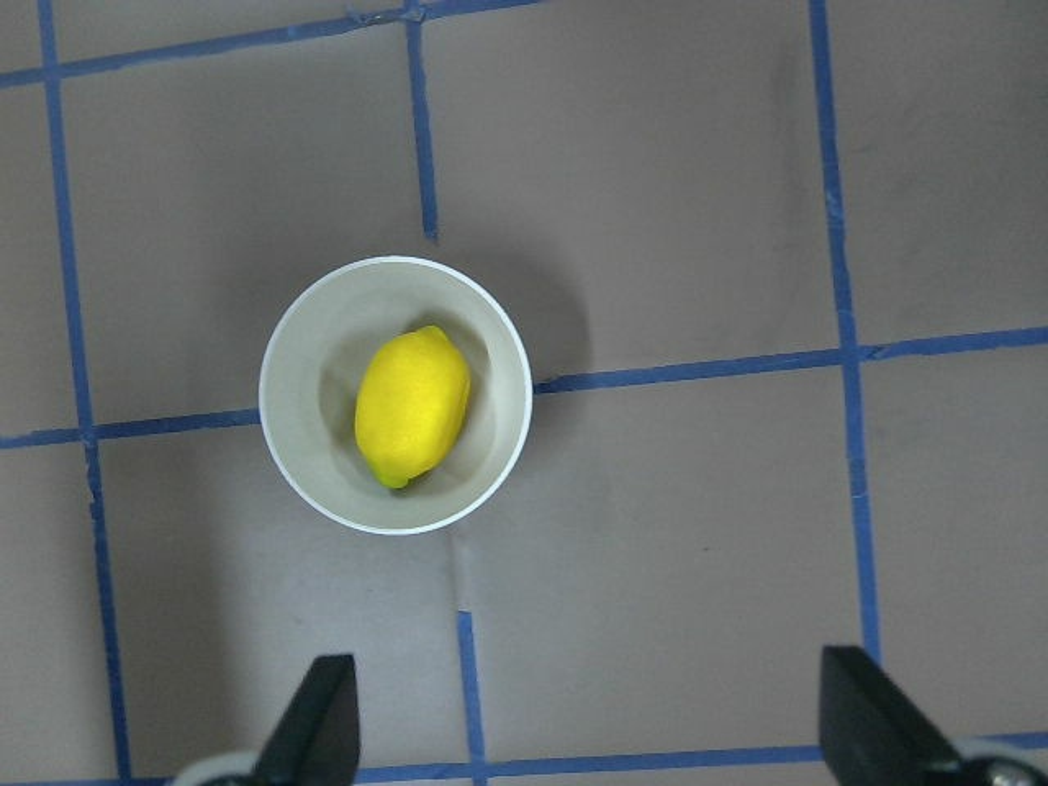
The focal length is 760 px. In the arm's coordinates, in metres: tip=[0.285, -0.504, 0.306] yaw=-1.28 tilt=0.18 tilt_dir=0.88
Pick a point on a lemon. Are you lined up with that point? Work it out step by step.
Lemon: at (413, 397)
Going straight down, the gripper lands at: (601, 505)
Gap right in the image ~ -0.101 m
Gap up in the image ~ 0.068 m
Image right, in the arm's axes = (cos(yaw), sin(yaw)) = (cos(-1.28), sin(-1.28)) = (0.287, -0.958)
Image up, in the arm's axes = (-sin(yaw), cos(yaw)) = (0.958, 0.287)
Move = gap right * image right + gap up * image up = -0.101 * (0.287, -0.958) + 0.068 * (0.958, 0.287) = (0.036, 0.116) m
New position = tip + move = (0.285, -0.504) + (0.036, 0.116) = (0.321, -0.388) m
Length of the move = sqrt(0.036**2 + 0.116**2) = 0.121 m
Lined up (within 0.02 m)? 0.121 >= 0.02, so no
